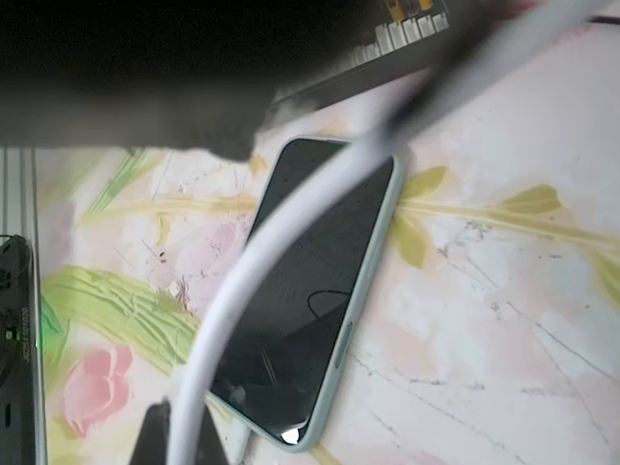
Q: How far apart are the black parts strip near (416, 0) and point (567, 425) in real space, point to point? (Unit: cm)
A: About 19.8 centimetres.
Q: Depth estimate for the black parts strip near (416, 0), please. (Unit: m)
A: Its depth is about 0.274 metres.
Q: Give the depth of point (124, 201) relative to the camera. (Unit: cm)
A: About 34.9 centimetres from the camera.
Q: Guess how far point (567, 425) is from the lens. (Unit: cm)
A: That's 21.2 centimetres.
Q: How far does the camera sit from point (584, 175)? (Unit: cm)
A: About 23.5 centimetres from the camera.
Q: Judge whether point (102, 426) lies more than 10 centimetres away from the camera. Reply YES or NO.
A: YES
